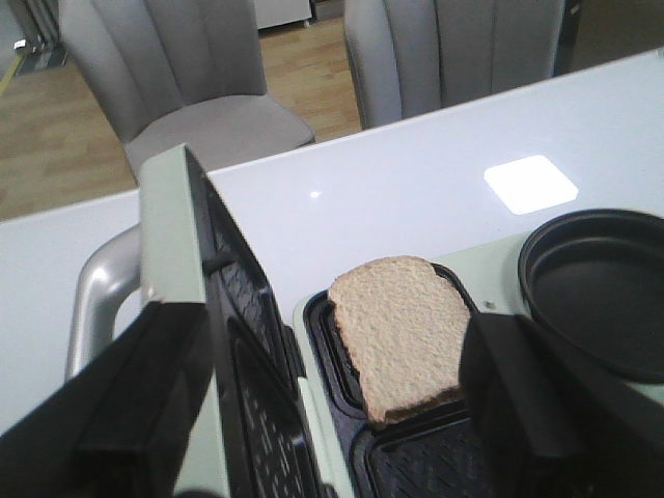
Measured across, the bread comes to 9.7 cm.
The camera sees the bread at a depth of 39.2 cm.
